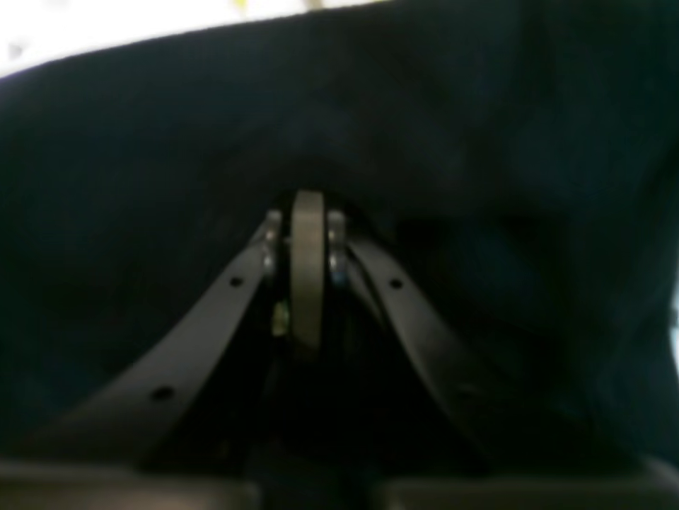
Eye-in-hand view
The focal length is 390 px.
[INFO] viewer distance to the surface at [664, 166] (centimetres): 10.0
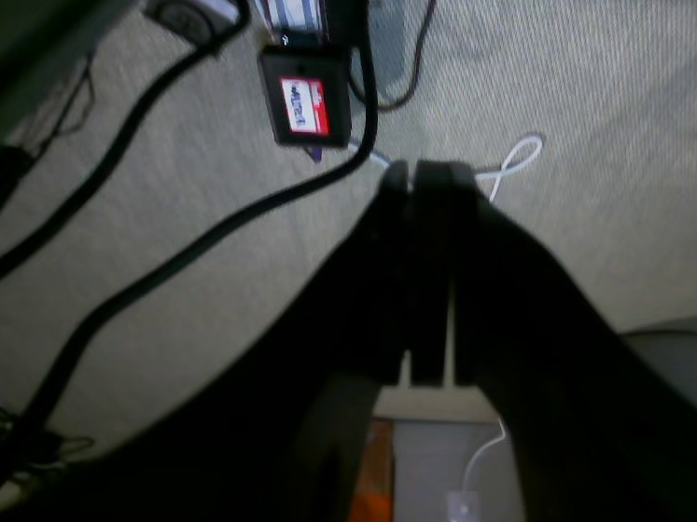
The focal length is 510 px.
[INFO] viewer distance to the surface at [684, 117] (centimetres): 55.9
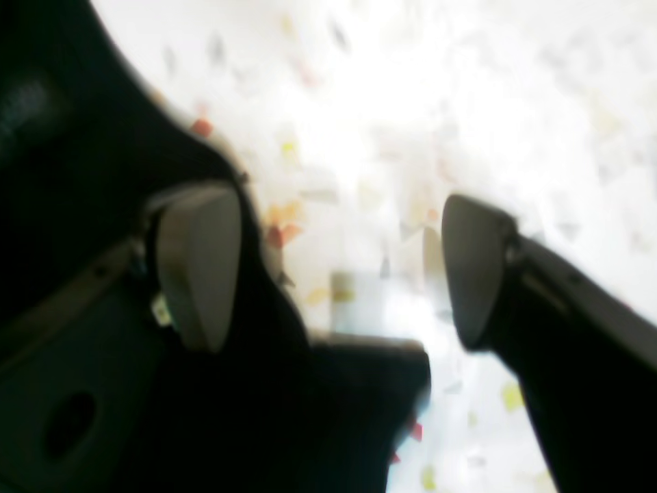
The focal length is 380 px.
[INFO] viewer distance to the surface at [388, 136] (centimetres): 16.2
